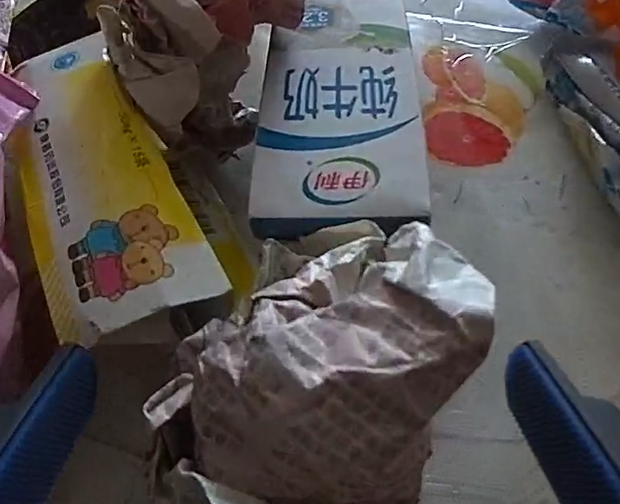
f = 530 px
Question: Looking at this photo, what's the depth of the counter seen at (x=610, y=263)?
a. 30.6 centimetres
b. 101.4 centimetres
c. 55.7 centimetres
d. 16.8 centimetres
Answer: d

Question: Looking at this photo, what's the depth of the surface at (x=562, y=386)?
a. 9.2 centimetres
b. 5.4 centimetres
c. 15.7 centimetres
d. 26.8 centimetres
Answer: a

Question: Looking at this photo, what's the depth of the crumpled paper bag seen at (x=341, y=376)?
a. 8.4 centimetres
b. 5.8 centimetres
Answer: a

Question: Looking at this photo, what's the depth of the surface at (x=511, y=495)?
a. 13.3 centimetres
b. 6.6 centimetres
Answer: a

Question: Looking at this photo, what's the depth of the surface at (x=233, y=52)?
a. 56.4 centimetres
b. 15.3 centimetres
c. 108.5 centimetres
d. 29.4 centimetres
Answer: b

